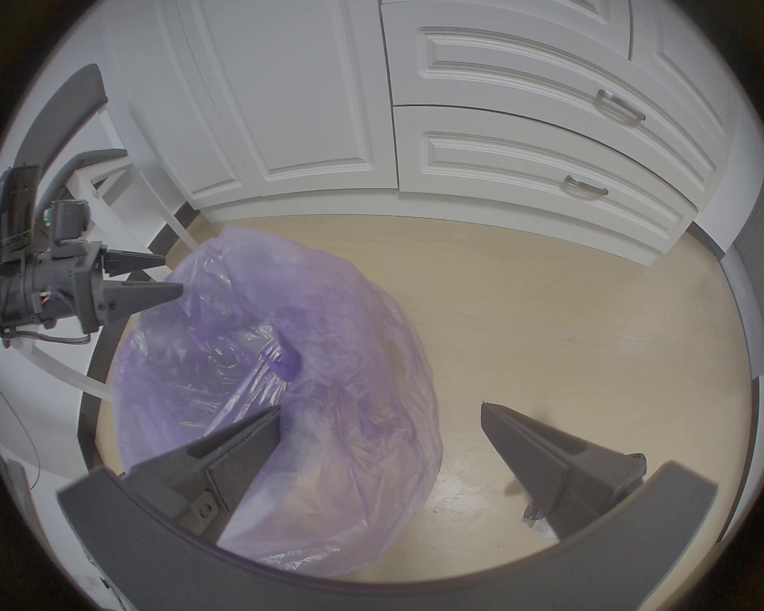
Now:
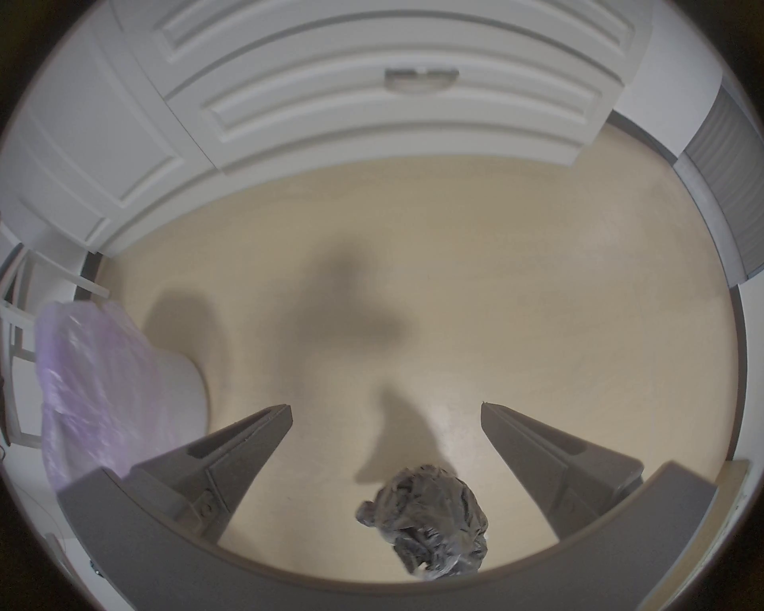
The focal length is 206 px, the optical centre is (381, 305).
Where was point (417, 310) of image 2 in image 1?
[566, 362]
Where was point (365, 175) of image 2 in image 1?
[523, 248]
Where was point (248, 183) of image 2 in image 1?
[417, 217]
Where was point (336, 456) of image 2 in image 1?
[501, 469]
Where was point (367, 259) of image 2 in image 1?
[534, 317]
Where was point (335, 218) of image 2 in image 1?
[507, 278]
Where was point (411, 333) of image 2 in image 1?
[563, 377]
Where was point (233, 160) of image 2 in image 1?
[421, 195]
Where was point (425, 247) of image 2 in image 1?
[570, 318]
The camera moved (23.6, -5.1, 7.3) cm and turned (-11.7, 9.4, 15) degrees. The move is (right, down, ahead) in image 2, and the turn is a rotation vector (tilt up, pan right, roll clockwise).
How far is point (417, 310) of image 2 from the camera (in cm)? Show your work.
Match in image 1: (566, 362)
Lens distortion: too large to triangulate
Depth by eye ≈ 26.3 cm
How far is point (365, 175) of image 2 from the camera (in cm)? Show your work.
Match in image 1: (523, 248)
Lens distortion: too large to triangulate
Depth by eye ≈ 34.2 cm
